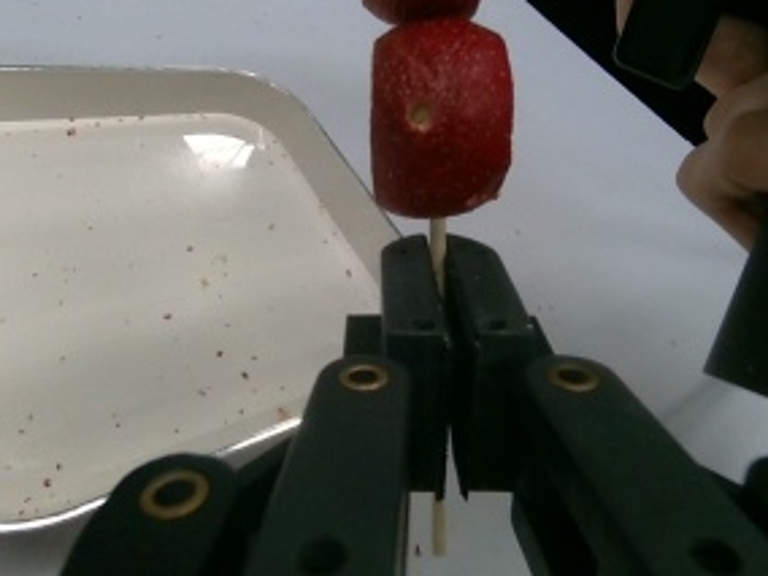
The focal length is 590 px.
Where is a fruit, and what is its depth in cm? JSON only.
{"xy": [442, 77], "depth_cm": 7.9}
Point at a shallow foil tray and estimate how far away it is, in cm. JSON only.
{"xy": [112, 231], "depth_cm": 18.4}
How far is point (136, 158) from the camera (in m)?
0.21
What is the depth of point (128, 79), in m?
0.22
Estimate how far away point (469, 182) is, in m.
0.08
